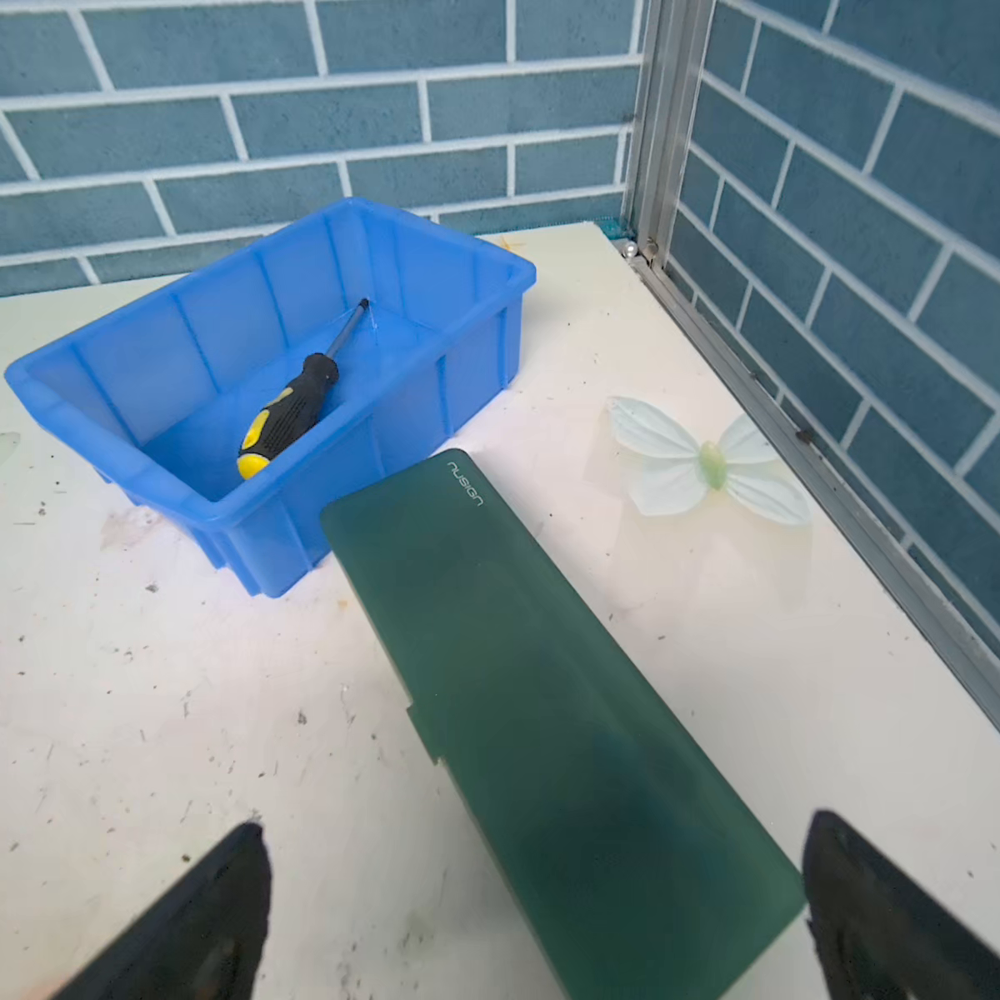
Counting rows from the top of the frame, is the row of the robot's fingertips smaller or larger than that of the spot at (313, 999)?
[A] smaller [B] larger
A
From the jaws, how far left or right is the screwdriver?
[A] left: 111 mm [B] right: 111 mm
A
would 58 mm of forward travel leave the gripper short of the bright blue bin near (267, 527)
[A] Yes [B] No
A
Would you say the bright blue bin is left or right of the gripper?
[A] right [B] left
B
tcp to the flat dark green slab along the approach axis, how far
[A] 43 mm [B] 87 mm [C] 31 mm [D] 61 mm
B
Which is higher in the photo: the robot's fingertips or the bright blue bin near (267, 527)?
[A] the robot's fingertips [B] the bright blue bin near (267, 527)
B
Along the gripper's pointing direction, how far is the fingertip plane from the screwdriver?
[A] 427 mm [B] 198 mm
B
